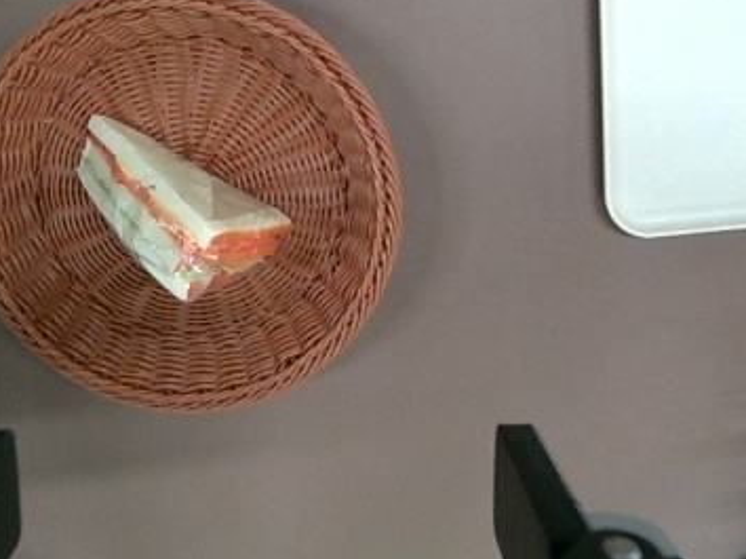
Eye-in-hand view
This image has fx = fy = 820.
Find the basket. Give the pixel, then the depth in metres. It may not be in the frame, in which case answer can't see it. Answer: x=43, y=279, 0.580 m
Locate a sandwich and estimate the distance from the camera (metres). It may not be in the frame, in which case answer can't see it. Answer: x=180, y=207, 0.484 m
